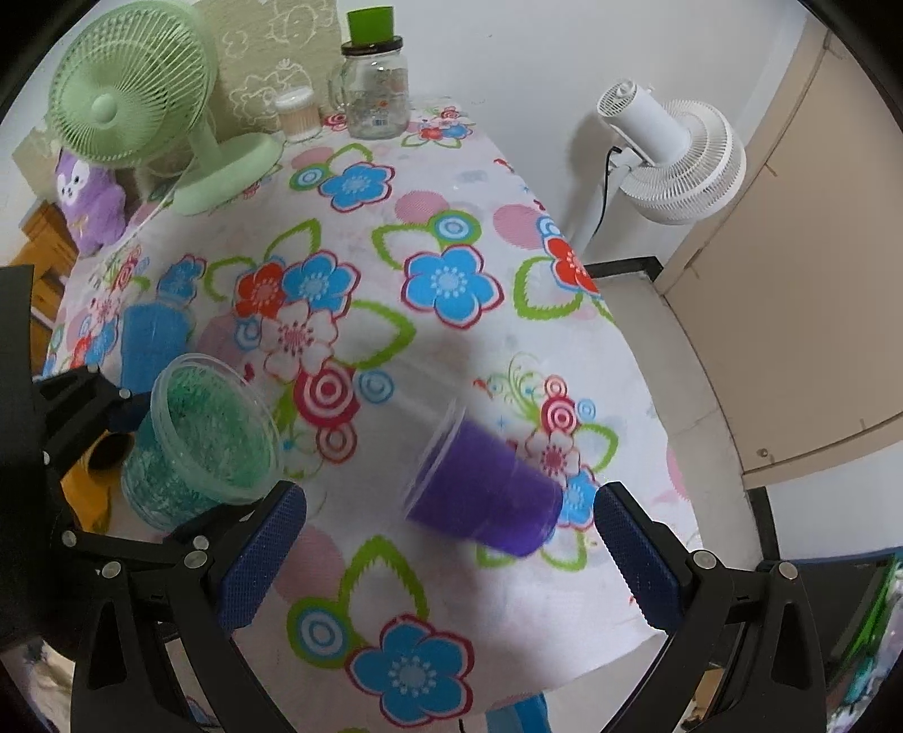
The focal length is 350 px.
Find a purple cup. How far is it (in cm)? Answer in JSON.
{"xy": [486, 497], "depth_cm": 15.8}
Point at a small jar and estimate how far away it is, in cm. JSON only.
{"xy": [297, 113], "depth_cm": 32.4}
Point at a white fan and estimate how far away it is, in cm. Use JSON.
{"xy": [672, 158], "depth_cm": 40.6}
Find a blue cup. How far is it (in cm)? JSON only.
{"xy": [153, 344], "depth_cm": 19.5}
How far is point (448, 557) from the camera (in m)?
0.202
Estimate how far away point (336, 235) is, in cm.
29.2
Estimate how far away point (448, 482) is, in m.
0.153
